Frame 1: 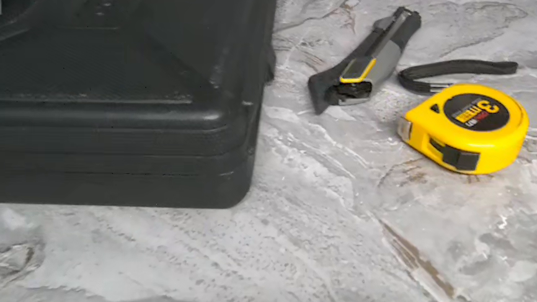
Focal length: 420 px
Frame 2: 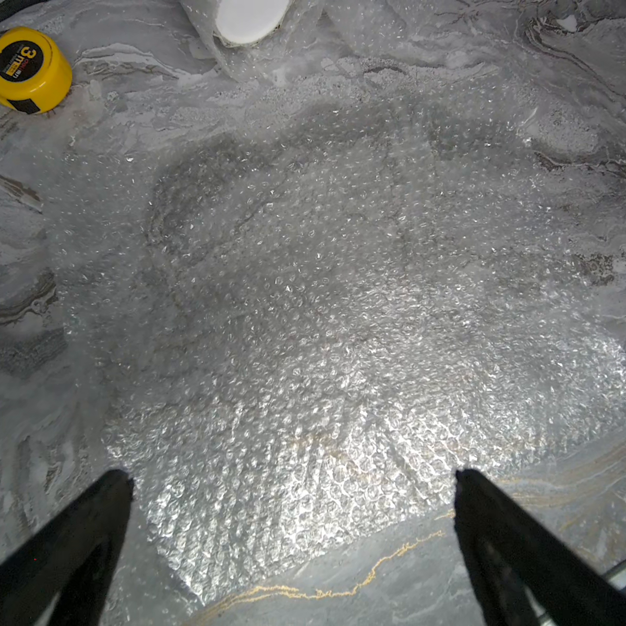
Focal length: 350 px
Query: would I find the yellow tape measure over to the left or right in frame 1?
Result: right
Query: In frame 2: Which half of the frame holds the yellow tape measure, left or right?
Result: left
